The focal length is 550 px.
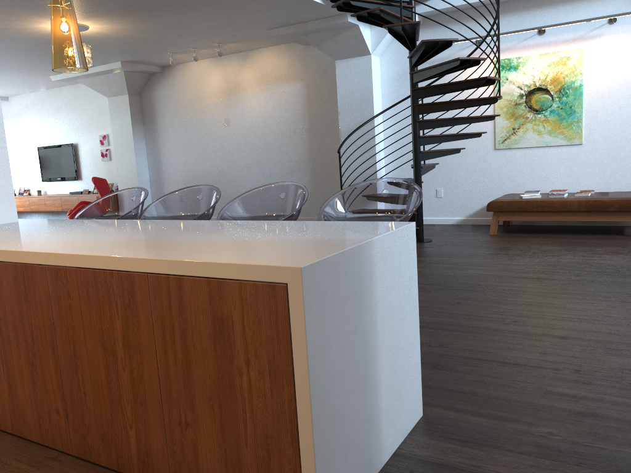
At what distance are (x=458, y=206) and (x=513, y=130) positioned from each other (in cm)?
130

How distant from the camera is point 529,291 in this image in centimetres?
424

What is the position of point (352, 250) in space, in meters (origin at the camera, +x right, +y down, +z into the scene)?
(0.12, 0.05, 1.78)

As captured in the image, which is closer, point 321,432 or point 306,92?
point 321,432

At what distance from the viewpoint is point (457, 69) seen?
19.8ft

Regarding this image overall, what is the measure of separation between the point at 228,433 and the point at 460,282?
3.27 meters

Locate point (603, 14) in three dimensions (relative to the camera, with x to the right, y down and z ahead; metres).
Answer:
(3.54, -2.73, 6.72)

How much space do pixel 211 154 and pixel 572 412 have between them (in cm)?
875

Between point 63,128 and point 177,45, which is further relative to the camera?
point 63,128

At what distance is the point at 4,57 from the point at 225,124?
11.9 ft

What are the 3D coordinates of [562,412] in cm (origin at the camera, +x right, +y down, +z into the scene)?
(106, 76, 234)

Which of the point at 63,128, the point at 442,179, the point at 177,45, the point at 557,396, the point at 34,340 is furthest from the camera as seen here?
the point at 63,128

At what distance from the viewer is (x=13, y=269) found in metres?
2.24

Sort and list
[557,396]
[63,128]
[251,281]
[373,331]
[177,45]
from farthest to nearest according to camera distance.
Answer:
1. [63,128]
2. [177,45]
3. [557,396]
4. [373,331]
5. [251,281]

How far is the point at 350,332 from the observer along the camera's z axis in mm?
1782

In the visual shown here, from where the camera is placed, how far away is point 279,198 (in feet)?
10.4

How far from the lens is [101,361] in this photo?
2.04m

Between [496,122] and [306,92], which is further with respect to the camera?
[306,92]

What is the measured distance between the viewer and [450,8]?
24.3 ft

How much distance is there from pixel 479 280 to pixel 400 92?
4319mm

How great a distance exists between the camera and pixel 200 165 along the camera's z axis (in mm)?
10407

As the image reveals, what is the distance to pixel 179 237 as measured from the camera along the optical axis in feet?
7.45

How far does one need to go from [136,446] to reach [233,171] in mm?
8284
